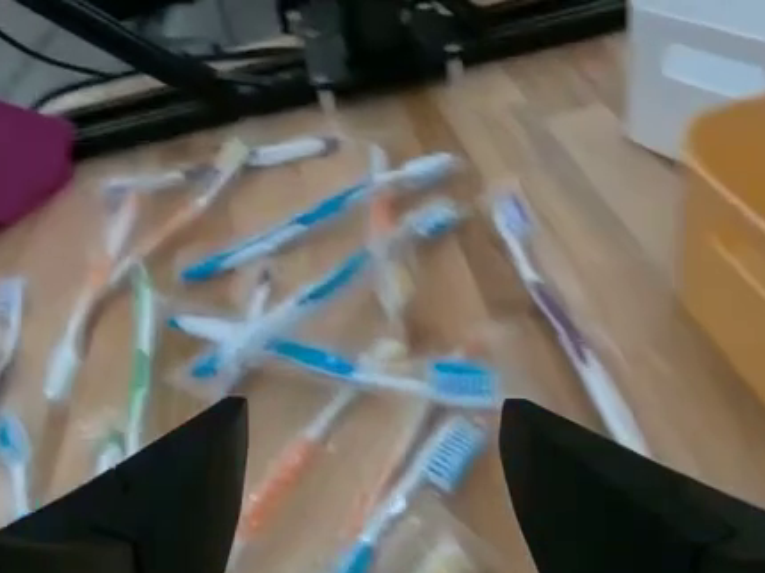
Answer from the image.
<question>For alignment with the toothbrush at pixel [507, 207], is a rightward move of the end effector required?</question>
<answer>Yes.</answer>
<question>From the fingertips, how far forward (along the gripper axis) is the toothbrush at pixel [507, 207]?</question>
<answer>Estimated 24.2 centimeters.</answer>
